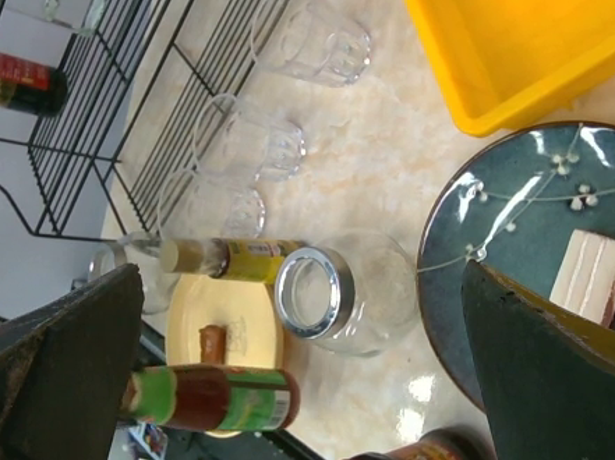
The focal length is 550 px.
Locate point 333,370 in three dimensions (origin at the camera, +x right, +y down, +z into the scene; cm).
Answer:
(2.5, 13.1, 52.0)

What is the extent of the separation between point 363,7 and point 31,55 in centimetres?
53.1

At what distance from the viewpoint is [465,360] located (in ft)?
1.327

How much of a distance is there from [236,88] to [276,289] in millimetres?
316

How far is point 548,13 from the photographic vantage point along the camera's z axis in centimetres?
39.8

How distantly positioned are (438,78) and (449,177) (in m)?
0.090

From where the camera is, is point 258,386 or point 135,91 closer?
point 258,386

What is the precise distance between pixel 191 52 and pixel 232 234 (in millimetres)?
272

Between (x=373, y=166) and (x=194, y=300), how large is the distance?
28.8 cm

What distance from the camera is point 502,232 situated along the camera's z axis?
1.326 ft

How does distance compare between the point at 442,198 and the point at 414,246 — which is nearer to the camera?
the point at 442,198

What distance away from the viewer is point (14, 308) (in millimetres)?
880

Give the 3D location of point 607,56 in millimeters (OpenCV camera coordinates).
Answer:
(179, -103, 315)

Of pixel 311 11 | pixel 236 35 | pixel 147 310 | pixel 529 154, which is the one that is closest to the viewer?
pixel 529 154

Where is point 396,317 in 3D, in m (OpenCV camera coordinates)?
(0.070, 0.068, 0.432)

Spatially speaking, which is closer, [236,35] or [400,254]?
[400,254]

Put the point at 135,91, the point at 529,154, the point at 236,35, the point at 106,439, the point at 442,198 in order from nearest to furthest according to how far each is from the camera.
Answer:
1. the point at 106,439
2. the point at 529,154
3. the point at 442,198
4. the point at 236,35
5. the point at 135,91

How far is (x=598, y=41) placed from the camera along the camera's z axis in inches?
14.64

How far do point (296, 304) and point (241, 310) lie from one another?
20.2cm

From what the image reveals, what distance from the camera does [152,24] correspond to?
2.626 ft

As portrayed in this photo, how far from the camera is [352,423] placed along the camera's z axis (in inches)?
19.67

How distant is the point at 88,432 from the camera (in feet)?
0.374

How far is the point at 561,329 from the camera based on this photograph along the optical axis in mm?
97
